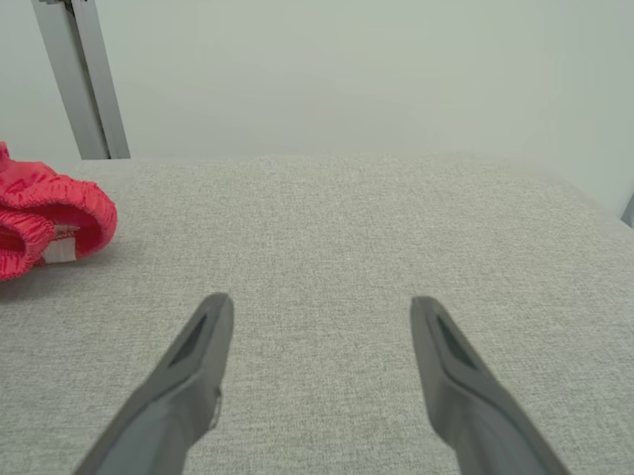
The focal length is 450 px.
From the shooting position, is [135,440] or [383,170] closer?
[135,440]

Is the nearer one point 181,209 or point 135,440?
point 135,440

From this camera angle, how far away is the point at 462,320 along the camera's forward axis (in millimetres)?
243

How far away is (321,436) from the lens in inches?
7.20

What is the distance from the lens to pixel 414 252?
11.56 inches

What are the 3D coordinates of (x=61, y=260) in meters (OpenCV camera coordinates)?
(-0.151, 0.013, 0.259)

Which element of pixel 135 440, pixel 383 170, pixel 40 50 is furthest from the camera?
pixel 40 50

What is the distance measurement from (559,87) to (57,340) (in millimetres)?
794

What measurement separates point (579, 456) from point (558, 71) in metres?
0.703

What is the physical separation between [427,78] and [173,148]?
409 mm

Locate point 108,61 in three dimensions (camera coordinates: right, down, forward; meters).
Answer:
(-0.296, -0.250, 0.644)

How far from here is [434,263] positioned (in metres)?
0.284

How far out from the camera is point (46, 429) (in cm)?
17.8

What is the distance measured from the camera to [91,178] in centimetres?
37.6

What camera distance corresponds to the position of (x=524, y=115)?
761mm

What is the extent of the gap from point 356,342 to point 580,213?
0.815 feet

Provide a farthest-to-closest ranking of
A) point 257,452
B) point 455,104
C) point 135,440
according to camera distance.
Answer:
point 455,104 > point 257,452 > point 135,440

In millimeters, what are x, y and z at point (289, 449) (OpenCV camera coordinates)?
(-11, 87, 178)

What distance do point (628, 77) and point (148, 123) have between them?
768 millimetres

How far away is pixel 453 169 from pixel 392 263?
0.592 feet

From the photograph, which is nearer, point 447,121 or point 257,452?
point 257,452

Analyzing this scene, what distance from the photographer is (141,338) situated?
0.723 feet

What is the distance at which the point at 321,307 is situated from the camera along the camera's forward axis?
244mm
